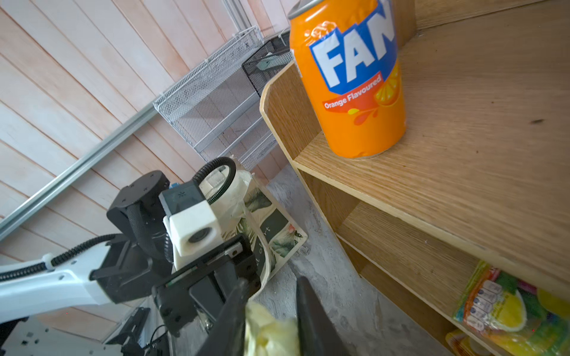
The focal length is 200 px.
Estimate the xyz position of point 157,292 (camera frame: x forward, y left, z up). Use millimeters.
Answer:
(182, 104, -101)

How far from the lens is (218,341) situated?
53mm

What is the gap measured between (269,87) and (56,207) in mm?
707

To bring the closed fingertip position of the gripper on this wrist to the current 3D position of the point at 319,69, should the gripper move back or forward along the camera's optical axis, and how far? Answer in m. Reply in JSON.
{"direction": "forward", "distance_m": 0.033}

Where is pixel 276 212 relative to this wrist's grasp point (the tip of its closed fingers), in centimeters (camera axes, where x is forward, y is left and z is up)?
(36.6, -1.4, -3.1)

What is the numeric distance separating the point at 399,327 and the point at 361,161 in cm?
32.7

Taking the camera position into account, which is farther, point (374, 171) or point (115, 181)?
point (115, 181)

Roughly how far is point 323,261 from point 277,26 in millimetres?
580

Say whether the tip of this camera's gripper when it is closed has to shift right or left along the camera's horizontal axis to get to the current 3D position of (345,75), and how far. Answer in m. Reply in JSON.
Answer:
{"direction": "right", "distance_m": 0.047}

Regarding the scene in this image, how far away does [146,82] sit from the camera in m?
0.560

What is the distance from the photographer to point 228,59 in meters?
0.537

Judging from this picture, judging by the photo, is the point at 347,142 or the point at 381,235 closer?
the point at 347,142

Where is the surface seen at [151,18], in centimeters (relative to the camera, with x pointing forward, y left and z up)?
(52.5, 31.5, 38.8)

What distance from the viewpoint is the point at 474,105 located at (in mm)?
153

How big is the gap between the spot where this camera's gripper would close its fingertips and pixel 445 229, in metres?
0.103

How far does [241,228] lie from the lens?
1.267 feet

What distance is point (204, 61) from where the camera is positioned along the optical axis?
0.580 meters

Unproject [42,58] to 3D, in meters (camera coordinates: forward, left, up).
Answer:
(0.456, 0.527, 0.252)

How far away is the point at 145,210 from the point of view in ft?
0.704

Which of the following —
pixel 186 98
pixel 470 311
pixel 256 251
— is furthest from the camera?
pixel 186 98

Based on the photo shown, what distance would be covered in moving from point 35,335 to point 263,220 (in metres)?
0.401

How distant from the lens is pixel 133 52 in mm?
528

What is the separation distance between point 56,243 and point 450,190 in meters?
0.875

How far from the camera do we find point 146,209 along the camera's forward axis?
214mm

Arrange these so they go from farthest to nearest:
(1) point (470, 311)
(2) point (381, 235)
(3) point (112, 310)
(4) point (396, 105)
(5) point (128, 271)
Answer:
(3) point (112, 310)
(2) point (381, 235)
(5) point (128, 271)
(1) point (470, 311)
(4) point (396, 105)

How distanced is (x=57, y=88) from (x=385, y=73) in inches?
27.70

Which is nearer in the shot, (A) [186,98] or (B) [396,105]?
(B) [396,105]
